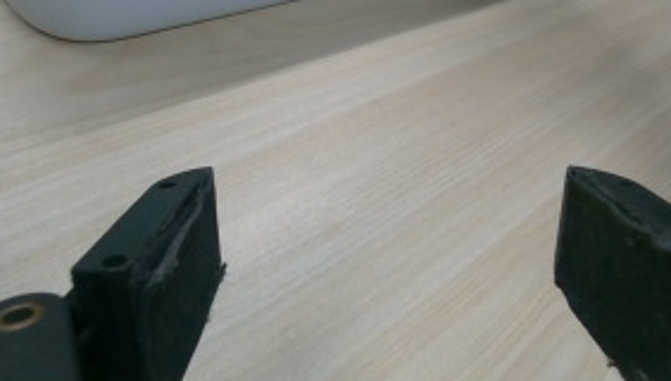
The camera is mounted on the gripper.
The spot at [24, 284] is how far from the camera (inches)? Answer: 5.8 in
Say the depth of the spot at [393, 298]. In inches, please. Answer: 7.3 in
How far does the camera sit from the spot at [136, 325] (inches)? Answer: 2.6 in
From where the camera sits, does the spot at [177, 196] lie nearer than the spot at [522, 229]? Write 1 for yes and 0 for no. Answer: 1
